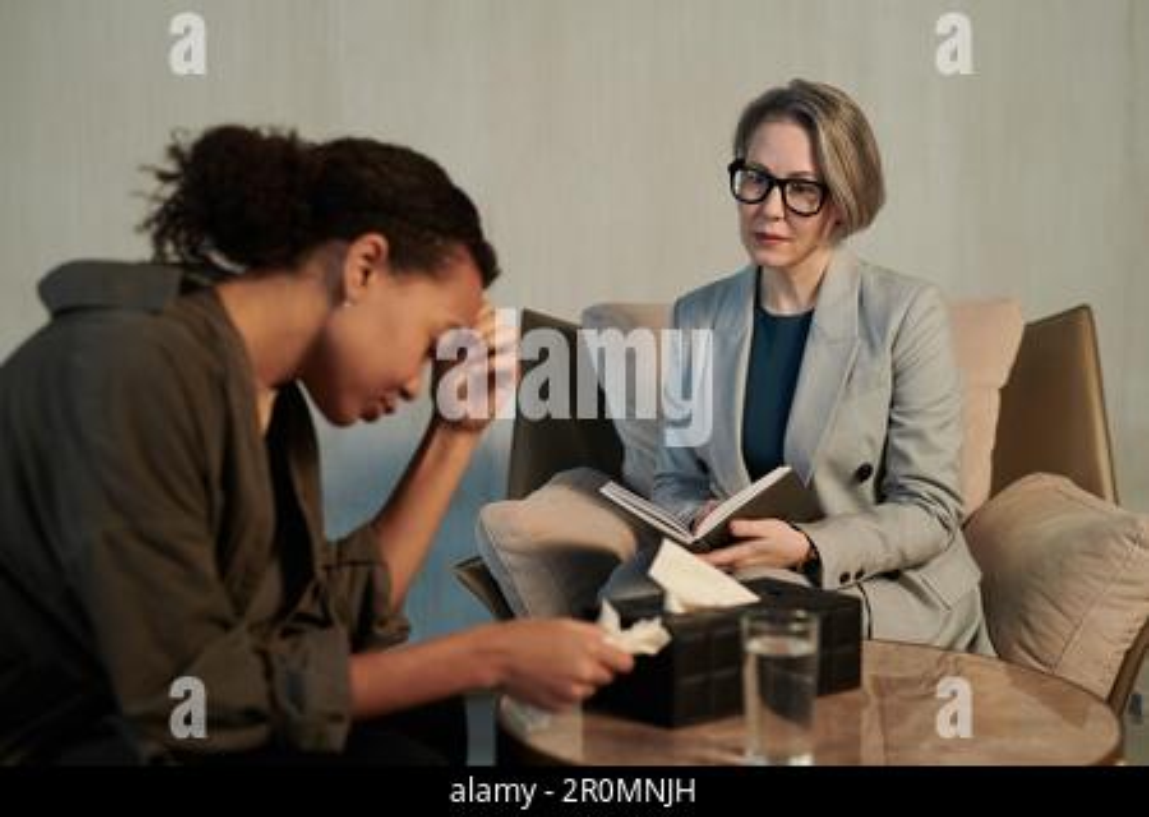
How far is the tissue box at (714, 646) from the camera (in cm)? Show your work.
Opposite edges: (585, 704), (860, 667)
Real size: about 28.8 cm
Apparent size = sqrt((860 - 585)^2 + (704 - 667)^2) = 277 px
Focal length: about 1460 px
Depth = focal length * real size / apparent size = 1460 * 28.8 / 277 = 151.8 cm
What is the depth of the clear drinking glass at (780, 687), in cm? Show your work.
Opposite edges: (780, 609), (780, 765)
Real size: about 14.9 cm
Apparent size = 765 - 609 = 156 px
Depth = focal length * real size / apparent size = 1460 * 14.9 / 156 = 139.4 cm
